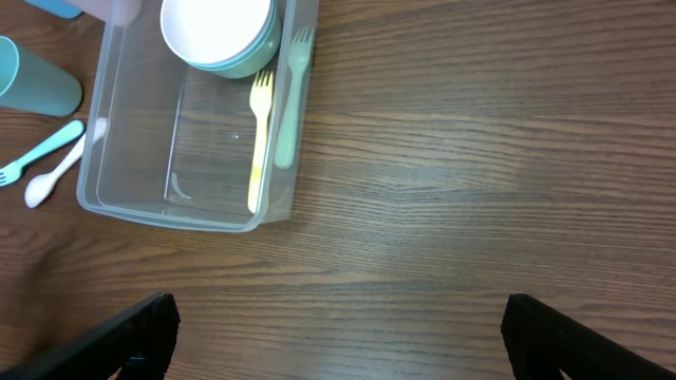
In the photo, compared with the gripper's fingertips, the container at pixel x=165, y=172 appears higher.
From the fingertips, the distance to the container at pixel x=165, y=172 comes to 37.2cm.
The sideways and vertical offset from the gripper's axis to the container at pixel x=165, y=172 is 20.3cm left and 7.9cm down.
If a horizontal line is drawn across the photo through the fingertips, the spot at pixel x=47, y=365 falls below it.
